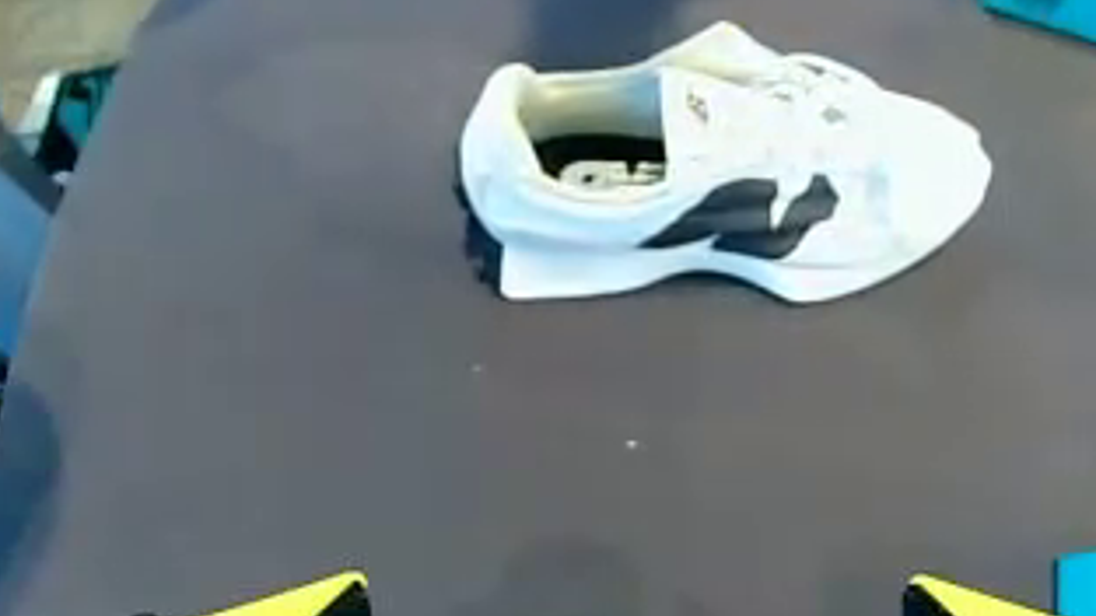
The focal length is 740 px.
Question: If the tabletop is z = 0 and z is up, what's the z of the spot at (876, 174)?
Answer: 6.8 cm

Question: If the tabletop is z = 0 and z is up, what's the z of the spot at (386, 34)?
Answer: 0.0 cm

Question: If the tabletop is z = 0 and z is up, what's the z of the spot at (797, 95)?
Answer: 9.0 cm

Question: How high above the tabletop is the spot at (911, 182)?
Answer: 6.1 cm

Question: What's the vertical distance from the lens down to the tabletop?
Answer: 36.3 cm

